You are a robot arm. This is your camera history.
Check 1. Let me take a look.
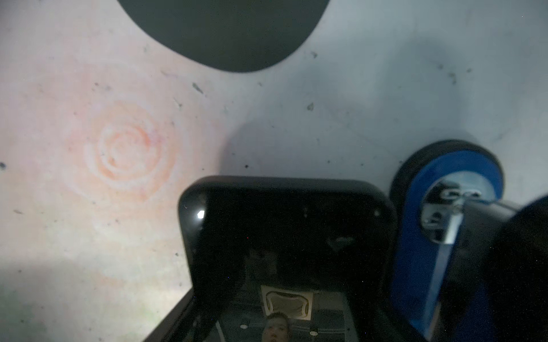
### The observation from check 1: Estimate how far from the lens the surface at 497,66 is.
Roughly 7.2cm.

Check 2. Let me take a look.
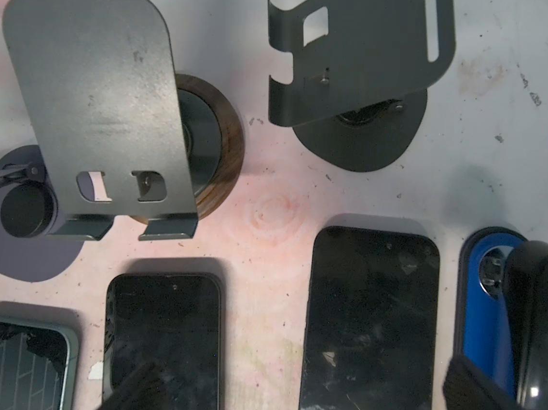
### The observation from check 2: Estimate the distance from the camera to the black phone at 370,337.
Roughly 18.3cm.

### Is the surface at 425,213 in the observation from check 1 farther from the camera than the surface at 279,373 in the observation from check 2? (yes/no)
No.

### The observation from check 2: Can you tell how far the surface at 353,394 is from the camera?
Roughly 18.3cm.

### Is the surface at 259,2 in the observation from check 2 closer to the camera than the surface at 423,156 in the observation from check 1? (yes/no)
No.

